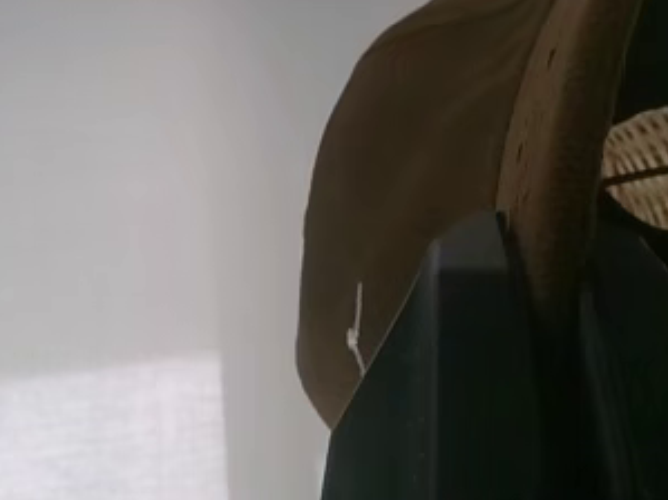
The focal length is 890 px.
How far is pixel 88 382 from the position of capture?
818 mm

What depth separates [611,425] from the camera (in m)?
0.065

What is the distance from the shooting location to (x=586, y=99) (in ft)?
0.286

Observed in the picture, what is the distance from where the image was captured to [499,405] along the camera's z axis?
0.066 metres

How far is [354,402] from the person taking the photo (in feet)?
0.246

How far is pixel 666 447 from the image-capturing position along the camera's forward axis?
0.063 meters

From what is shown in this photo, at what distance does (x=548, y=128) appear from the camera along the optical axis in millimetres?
89

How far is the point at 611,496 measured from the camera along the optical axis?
0.206 ft
